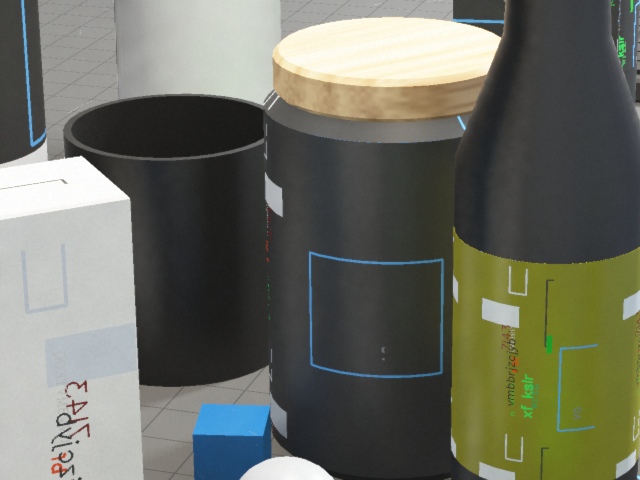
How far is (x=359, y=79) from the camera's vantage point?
0.67m

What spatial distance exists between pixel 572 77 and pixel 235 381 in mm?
255

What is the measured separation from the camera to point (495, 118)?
0.60 m

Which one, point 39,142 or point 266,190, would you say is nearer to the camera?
point 266,190

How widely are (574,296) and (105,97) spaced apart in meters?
0.60

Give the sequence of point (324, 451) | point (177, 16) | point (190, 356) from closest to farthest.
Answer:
point (324, 451) → point (190, 356) → point (177, 16)

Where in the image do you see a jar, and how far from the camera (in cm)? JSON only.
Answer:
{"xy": [366, 240], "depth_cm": 68.2}

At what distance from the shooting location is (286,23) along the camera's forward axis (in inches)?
51.61

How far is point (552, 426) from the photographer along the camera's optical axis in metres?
0.62

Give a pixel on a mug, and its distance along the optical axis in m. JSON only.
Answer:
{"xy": [188, 228], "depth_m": 0.776}

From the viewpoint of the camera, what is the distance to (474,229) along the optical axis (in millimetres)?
615

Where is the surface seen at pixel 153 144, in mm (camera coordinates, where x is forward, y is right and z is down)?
(849, -69, -40)

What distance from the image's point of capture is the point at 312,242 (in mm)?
692

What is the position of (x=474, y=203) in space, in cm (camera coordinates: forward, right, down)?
(61.2, 4.6, -1.1)

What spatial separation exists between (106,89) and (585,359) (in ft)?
2.00

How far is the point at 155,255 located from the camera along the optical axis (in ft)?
2.56

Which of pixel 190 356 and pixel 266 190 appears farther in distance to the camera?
pixel 190 356

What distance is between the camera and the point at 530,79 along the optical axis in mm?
598

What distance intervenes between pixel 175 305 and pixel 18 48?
0.632 ft
